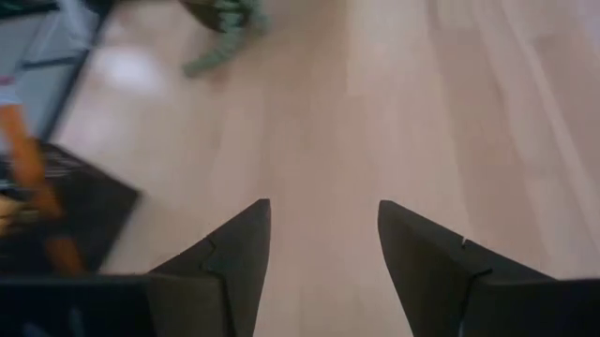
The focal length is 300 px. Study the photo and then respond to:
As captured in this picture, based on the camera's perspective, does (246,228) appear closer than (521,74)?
Yes

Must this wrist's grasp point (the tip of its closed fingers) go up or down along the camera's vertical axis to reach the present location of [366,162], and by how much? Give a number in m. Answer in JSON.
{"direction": "up", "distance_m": 0.023}

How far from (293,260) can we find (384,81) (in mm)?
203

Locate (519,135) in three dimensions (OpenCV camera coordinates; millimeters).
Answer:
(192, -28, 265)

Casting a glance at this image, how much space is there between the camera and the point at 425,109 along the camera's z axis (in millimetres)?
295

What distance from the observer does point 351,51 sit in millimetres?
347

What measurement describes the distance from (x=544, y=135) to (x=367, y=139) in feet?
0.494

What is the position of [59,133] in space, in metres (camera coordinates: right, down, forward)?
(-0.310, -0.044, 0.388)

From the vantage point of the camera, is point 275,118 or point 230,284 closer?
point 230,284

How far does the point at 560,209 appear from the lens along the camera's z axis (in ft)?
0.766

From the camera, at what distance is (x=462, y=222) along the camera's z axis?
24.4 cm

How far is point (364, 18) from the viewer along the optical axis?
0.366m

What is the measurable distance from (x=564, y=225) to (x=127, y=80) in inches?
19.41

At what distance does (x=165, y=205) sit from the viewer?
12.10 inches

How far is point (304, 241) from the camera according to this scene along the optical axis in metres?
0.263

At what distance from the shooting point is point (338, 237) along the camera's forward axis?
25.8 centimetres

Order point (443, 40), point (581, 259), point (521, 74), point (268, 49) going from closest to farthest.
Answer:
point (581, 259) < point (521, 74) < point (443, 40) < point (268, 49)

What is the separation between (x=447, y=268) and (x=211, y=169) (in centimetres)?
27.9

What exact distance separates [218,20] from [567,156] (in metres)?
0.389

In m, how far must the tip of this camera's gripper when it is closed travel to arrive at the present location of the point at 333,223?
0.159

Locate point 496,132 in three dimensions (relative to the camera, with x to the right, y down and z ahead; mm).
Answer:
(175, -31, 271)

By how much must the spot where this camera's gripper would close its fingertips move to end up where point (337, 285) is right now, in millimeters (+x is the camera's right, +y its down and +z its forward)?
(19, 76, 133)

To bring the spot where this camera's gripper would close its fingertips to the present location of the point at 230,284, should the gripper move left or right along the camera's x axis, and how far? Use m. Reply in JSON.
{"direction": "left", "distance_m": 0.025}

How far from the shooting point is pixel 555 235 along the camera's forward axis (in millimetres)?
226

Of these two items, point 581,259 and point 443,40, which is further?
point 443,40

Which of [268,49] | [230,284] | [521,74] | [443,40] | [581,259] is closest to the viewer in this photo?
[230,284]

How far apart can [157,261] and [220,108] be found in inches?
6.88
